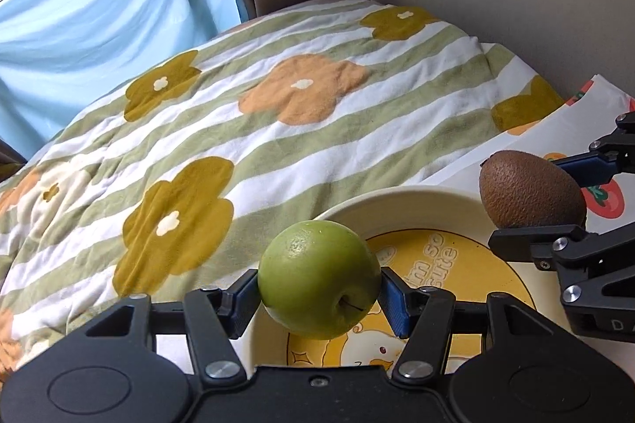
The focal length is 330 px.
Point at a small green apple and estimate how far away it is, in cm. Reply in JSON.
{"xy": [318, 272], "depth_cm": 12.0}
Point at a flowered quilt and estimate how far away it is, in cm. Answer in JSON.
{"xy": [164, 191], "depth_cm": 57.4}
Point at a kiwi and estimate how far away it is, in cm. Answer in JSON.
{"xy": [525, 189], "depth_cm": 12.9}
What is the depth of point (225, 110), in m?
0.70
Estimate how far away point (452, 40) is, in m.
0.68
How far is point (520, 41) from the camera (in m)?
0.75
